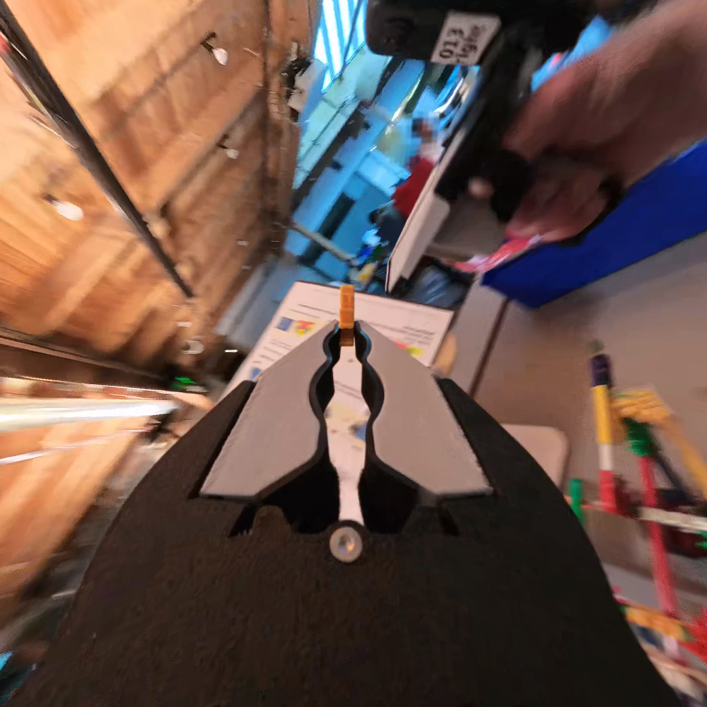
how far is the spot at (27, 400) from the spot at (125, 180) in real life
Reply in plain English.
The distance is about 2.3 meters.
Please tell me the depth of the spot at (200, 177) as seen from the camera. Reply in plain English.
That's 4.1 meters.
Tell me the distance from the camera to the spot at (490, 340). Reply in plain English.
About 0.6 meters.
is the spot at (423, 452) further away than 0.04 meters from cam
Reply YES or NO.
YES
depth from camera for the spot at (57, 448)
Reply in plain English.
3.8 meters or so.
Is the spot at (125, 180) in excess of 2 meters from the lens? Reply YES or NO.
YES
